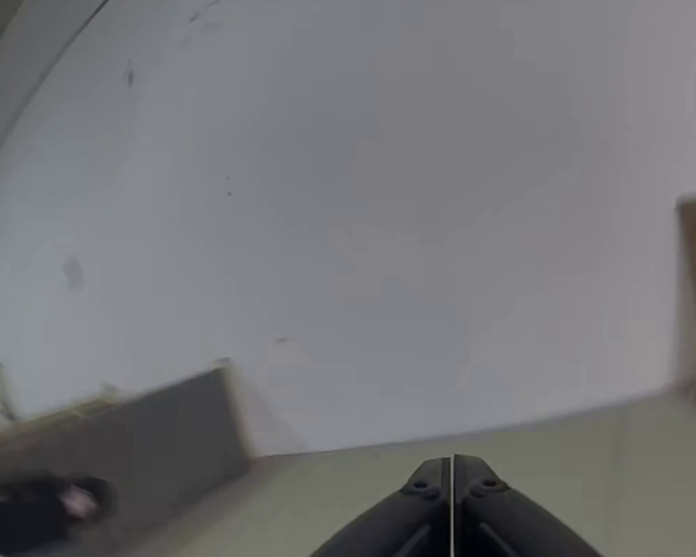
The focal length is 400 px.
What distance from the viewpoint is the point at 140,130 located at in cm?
166.4

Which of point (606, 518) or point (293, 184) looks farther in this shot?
point (293, 184)

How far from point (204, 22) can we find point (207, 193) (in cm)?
81.5

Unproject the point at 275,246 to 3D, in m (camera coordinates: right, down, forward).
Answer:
(-0.243, -0.106, 1.326)

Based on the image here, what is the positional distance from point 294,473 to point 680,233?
1.332 meters

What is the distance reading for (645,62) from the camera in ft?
2.597

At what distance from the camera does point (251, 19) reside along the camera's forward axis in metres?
1.376

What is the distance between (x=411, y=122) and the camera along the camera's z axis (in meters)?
1.109

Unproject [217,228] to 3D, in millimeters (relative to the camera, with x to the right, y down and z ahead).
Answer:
(-487, -184, 1440)

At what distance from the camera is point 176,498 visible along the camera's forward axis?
1.014 metres

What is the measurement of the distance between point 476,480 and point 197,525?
111.6cm

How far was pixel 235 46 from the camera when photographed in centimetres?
140.8

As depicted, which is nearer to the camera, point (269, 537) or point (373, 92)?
point (269, 537)

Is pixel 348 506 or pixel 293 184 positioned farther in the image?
pixel 293 184

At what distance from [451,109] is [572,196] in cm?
42.5

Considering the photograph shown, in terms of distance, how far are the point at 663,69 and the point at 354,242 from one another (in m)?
1.058

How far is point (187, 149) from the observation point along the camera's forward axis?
1.513 metres

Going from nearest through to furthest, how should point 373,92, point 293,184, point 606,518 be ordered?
point 606,518 → point 373,92 → point 293,184

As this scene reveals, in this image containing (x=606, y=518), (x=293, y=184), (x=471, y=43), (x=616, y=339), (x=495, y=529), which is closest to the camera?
(x=495, y=529)

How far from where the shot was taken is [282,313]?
1.322m

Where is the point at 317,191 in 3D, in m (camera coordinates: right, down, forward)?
(-0.101, -0.271, 1.249)

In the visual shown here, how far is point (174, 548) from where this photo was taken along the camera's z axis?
0.781 meters

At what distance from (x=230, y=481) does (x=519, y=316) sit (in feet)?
3.473
